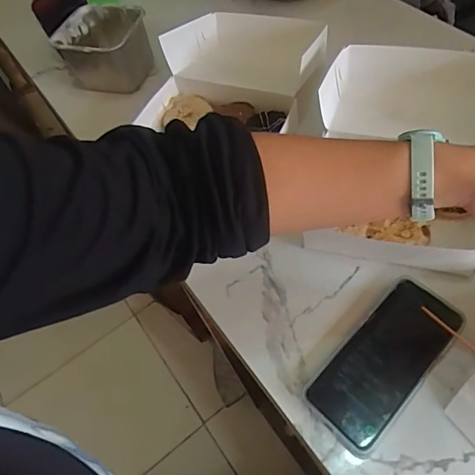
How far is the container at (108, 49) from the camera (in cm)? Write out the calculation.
Edges: (51, 44), (150, 44)
True size across the line of sight ≈ 15.9 cm
Size in pixels = 150 - 51 = 99 px
Focal length ≈ 450 px
Depth = focal length · true size / size in pixels = 450 · 15.9 / 99 = 72.3 cm
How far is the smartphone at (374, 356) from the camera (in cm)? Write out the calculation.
Edges: (432, 293), (332, 429)
True size across the line of sight ≈ 16.2 cm
Size in pixels = √((432 - 332)² + (429 - 293)²) = 169 px
Depth = focal length · true size / size in pixels = 450 · 16.2 / 169 = 43.1 cm
